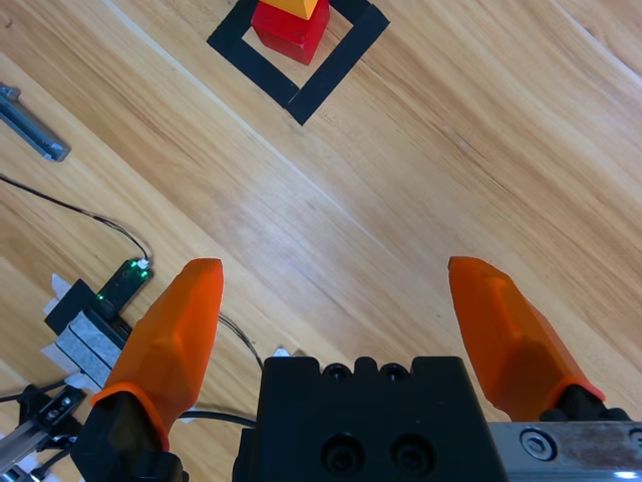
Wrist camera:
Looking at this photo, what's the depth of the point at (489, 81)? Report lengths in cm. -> 29.8 centimetres
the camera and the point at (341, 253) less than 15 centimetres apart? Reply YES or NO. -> NO
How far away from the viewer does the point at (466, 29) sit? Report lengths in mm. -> 294 millimetres
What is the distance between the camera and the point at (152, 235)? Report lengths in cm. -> 33.6 centimetres
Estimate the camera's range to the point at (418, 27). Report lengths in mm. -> 297 millimetres
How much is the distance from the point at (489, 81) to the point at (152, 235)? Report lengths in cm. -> 29.9 centimetres
